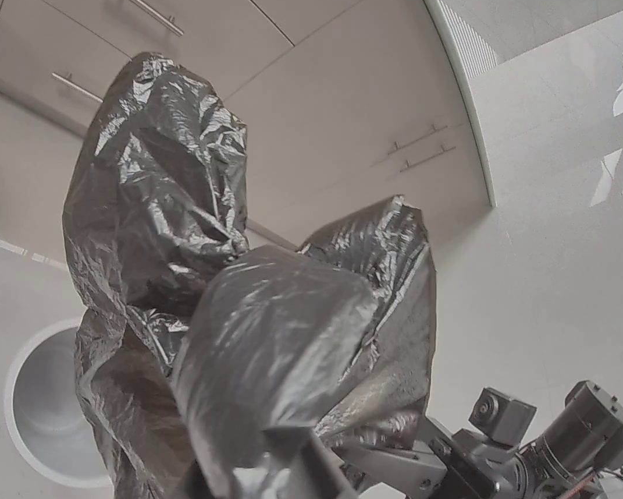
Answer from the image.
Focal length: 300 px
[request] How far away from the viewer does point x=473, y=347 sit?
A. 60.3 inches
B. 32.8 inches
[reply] B.
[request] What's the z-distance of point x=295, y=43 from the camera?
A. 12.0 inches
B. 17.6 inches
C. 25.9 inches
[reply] B.
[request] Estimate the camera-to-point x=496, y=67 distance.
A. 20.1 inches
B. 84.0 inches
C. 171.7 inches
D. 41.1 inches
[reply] D.
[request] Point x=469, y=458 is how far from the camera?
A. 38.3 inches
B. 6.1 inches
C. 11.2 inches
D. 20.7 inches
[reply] B.
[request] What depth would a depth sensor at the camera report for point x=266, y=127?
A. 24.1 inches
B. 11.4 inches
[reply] A.
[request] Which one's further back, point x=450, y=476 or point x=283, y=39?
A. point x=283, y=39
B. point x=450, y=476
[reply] A.
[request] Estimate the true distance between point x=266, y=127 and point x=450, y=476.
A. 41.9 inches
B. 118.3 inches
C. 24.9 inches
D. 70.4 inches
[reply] C.
